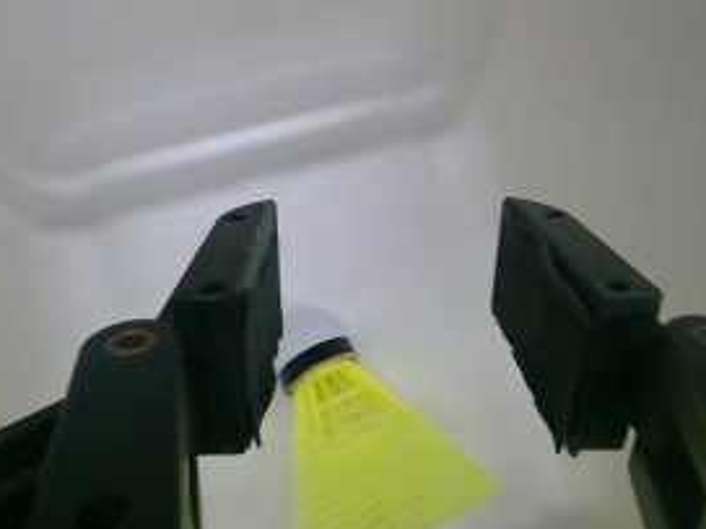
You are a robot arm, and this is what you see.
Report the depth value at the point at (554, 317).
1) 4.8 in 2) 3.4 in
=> 2
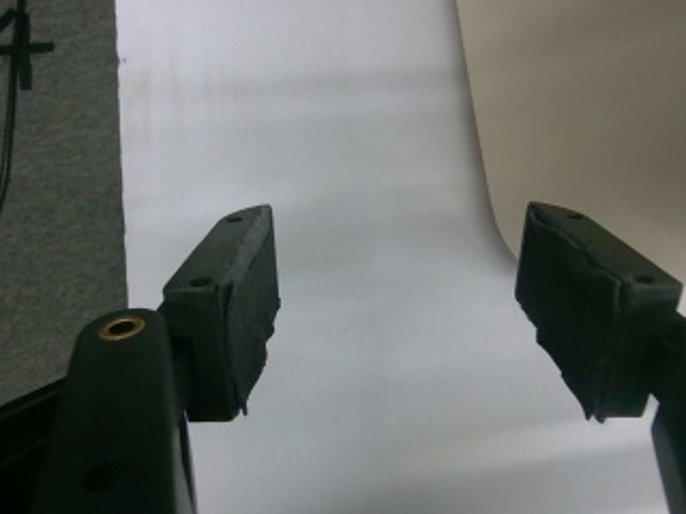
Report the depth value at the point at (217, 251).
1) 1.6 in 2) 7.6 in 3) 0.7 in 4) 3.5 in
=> 4
